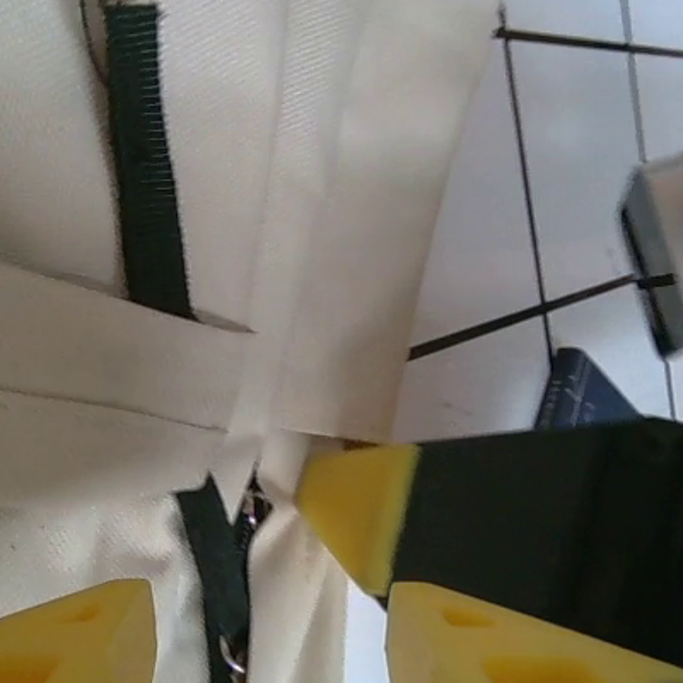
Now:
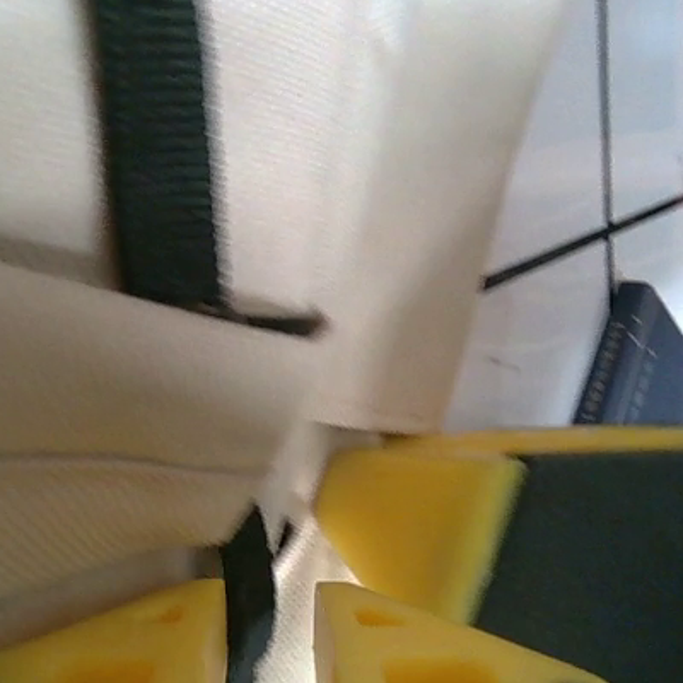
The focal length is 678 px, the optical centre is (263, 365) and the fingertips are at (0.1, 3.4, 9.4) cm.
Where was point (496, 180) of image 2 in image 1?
[417, 261]
